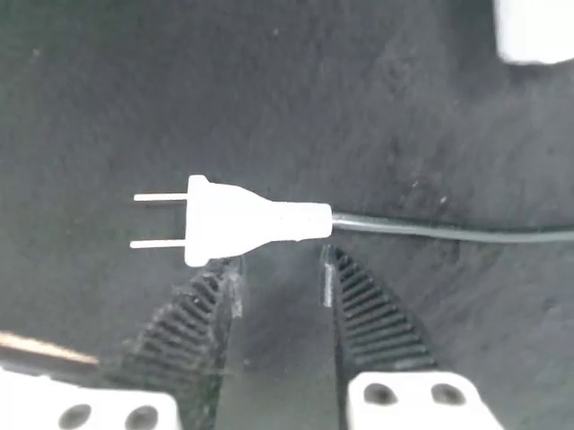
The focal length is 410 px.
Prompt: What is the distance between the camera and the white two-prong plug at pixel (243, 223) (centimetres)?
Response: 12.2 centimetres

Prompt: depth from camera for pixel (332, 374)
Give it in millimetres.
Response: 147 millimetres

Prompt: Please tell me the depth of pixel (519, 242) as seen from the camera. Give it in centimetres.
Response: 13.0 centimetres

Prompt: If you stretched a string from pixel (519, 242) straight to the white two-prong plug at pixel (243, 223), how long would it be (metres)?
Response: 0.088 metres

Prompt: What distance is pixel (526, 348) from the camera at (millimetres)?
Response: 147 millimetres

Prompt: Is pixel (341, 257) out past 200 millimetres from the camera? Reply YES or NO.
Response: NO

